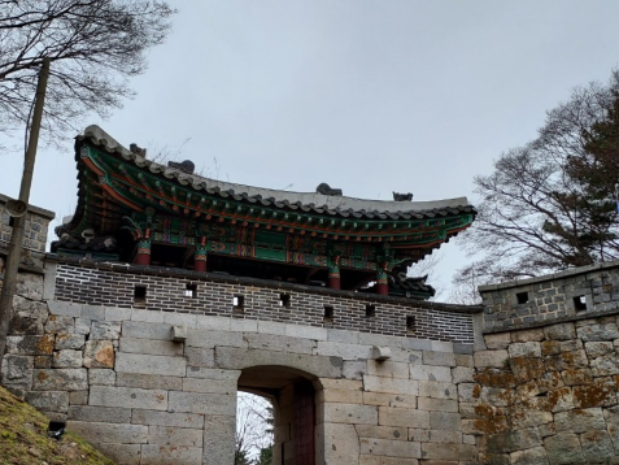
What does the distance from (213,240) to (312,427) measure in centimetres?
375

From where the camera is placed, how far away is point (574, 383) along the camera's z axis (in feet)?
36.5

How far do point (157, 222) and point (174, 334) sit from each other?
2799 mm

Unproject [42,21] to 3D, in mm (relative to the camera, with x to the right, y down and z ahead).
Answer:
(-4885, -3853, 12710)

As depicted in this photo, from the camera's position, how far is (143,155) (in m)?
12.3

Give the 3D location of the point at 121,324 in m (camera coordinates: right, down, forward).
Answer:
(-2.68, 1.30, 9.80)

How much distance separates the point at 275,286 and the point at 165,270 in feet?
5.75

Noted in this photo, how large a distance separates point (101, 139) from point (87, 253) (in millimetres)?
2453

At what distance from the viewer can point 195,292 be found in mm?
10561

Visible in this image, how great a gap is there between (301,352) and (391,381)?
1.51m

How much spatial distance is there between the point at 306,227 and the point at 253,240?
3.31ft

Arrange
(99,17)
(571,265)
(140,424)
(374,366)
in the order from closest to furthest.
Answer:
(140,424), (374,366), (99,17), (571,265)

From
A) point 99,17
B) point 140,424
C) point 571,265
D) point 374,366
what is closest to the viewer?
point 140,424

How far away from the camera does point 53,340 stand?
368 inches

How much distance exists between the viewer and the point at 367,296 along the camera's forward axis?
1156 centimetres

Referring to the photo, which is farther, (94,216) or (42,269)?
(94,216)

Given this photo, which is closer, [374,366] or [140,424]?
[140,424]

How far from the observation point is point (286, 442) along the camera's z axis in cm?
1205

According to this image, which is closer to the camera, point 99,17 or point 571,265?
point 99,17

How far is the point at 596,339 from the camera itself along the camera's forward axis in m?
11.2

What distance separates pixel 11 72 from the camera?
13053 millimetres

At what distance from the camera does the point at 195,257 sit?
483 inches

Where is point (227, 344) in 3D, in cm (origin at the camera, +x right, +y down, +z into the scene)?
(-120, 165, 1024)
